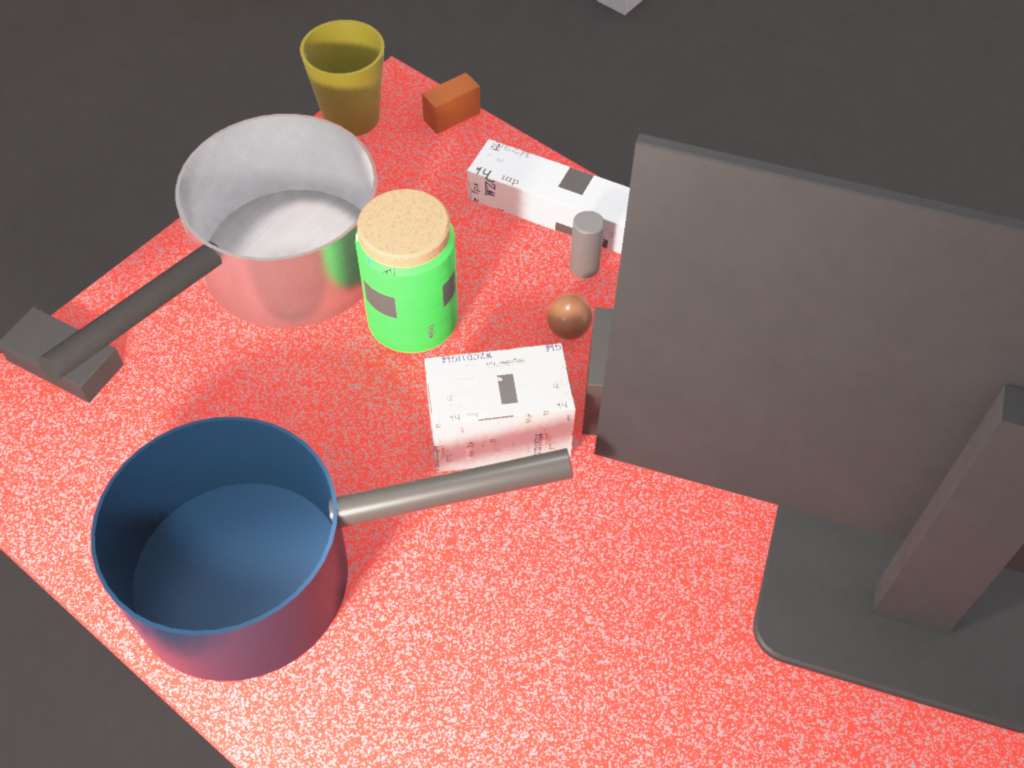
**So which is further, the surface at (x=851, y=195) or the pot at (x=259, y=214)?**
The pot at (x=259, y=214).

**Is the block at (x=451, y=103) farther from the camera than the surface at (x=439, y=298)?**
Yep.

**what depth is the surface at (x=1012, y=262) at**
Around 58.5cm.

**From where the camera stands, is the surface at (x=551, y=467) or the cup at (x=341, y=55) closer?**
The surface at (x=551, y=467).

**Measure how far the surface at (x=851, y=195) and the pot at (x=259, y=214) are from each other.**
Around 65.5cm.

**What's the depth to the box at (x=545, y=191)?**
Around 106.5cm.

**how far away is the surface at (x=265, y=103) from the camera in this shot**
Around 230.1cm.

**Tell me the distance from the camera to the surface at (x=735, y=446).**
Around 79.4cm.

